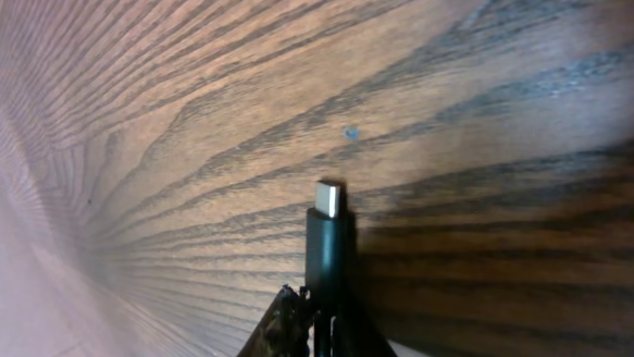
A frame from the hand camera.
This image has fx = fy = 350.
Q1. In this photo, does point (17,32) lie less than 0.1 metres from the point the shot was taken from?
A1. no

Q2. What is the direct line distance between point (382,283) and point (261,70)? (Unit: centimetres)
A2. approximately 6.1 centimetres

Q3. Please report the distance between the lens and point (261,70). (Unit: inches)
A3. approximately 3.5 inches

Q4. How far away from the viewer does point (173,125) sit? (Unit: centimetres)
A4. approximately 12.9 centimetres

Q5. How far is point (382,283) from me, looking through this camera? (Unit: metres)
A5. approximately 0.086 metres

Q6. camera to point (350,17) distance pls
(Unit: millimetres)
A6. approximately 68 millimetres

